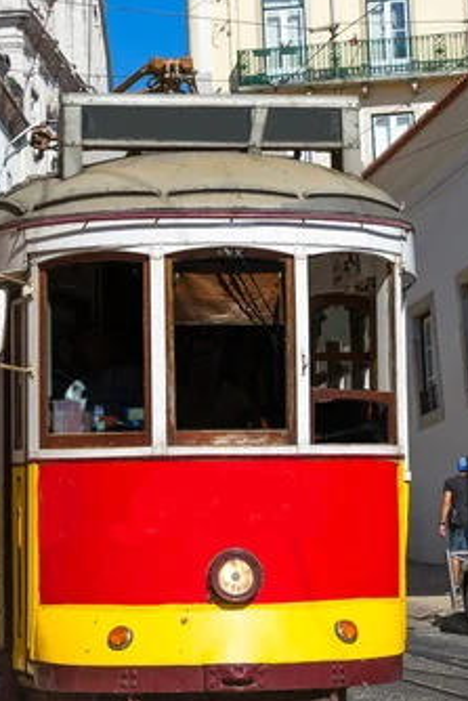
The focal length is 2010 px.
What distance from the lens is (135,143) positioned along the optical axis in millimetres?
10019

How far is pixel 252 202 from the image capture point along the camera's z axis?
945cm

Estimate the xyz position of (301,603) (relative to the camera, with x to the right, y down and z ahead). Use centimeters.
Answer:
(31, 115, 919)

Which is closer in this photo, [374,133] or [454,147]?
[454,147]

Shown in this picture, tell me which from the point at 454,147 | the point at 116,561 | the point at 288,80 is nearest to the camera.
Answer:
the point at 116,561

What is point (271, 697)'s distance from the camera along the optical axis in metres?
9.27

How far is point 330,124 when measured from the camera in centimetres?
1021

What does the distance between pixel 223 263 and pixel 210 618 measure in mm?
1645

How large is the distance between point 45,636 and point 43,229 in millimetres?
1904

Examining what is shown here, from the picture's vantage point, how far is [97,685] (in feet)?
29.6

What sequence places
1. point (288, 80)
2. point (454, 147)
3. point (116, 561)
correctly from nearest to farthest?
point (116, 561) < point (454, 147) < point (288, 80)

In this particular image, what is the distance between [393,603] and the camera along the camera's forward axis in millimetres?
9524

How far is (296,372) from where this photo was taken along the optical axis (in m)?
9.35

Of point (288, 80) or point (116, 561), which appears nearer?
point (116, 561)

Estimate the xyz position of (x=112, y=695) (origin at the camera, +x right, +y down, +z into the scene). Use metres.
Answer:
(-0.56, 1.60, 9.39)

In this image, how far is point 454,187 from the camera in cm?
3281

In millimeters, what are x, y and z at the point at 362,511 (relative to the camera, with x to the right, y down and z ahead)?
(601, 753, 9436)

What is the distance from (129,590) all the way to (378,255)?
2047 millimetres

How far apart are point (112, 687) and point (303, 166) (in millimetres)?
2732

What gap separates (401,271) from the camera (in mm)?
9892

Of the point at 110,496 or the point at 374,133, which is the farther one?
the point at 374,133

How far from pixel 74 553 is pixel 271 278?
1.57 metres

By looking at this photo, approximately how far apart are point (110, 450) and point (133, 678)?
1043mm
